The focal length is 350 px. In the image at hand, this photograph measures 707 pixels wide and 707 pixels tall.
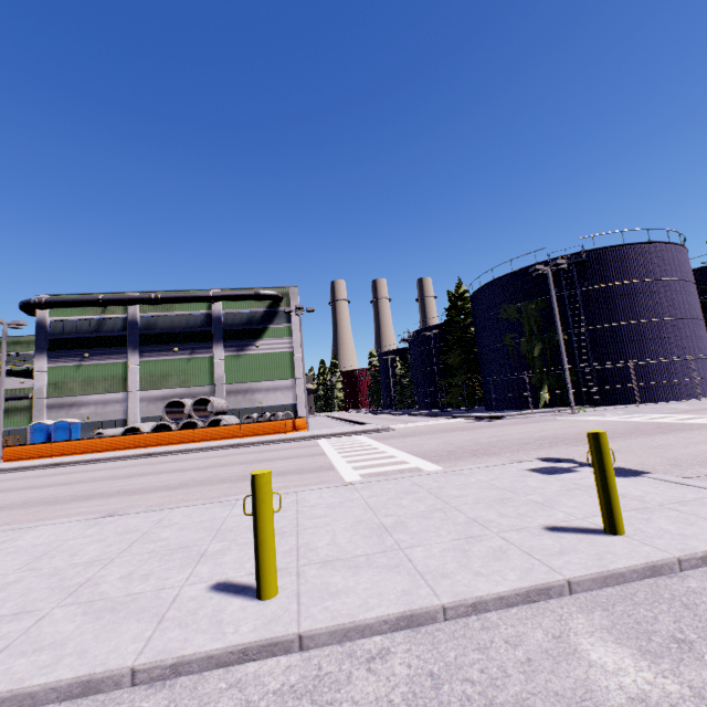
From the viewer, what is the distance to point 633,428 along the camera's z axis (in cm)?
1475

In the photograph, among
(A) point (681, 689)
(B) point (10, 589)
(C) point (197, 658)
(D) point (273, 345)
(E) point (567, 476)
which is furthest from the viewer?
(D) point (273, 345)

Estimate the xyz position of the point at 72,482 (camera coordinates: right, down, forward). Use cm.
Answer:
(-1128, 516, 1418)

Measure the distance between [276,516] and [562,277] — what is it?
2999 cm

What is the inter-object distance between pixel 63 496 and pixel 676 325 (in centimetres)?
3760

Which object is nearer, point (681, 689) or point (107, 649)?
point (681, 689)

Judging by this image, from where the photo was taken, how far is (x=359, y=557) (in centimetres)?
420

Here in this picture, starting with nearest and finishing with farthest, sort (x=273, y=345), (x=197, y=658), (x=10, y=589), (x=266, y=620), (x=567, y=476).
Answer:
(x=197, y=658), (x=266, y=620), (x=10, y=589), (x=567, y=476), (x=273, y=345)

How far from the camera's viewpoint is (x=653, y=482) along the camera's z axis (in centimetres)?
609

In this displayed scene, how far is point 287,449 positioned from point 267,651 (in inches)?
652

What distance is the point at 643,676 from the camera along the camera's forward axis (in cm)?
233

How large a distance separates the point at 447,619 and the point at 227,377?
35.6 metres

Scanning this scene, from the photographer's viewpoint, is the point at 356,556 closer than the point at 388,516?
Yes

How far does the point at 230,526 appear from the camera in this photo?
19.1 ft

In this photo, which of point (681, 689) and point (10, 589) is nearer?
point (681, 689)

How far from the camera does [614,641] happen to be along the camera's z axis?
2.67 metres

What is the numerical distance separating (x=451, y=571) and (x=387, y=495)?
322 centimetres

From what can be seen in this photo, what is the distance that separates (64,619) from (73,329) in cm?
3989

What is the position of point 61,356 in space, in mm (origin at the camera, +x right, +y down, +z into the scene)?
(-28000, 265, 33875)

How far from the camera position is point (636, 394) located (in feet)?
77.3

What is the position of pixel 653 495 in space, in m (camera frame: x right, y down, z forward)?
(4.59, 2.17, 5.41)

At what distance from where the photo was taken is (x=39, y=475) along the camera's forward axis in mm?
17406

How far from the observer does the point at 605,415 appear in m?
20.8
